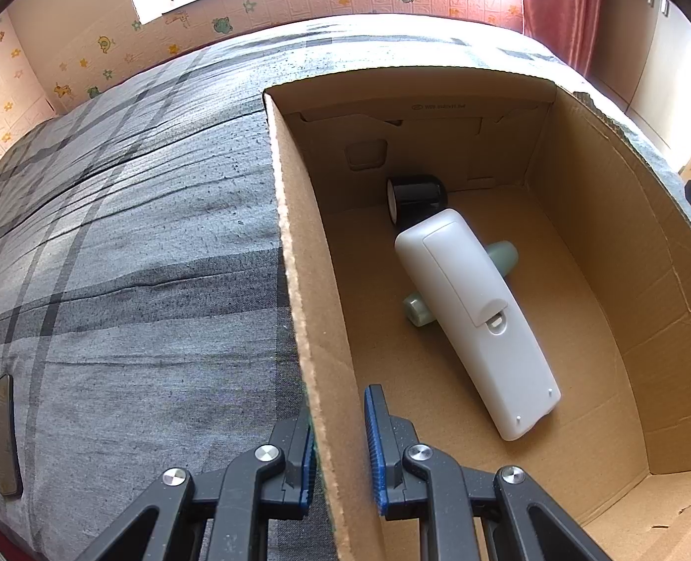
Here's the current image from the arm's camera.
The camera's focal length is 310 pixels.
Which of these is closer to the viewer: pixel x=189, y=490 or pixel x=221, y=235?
Pixel x=189, y=490
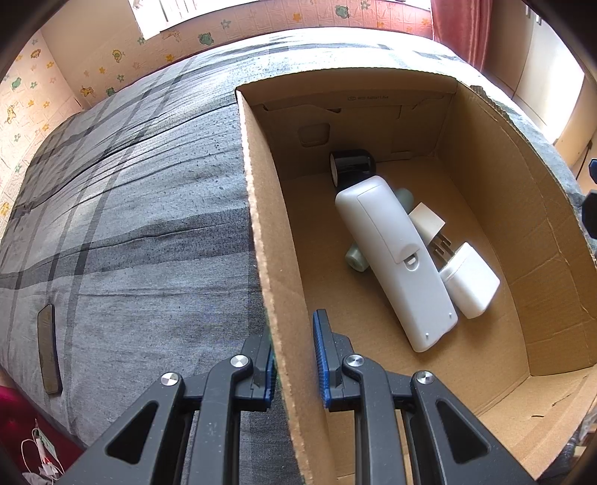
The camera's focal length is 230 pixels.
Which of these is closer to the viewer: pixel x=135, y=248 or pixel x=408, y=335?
Pixel x=408, y=335
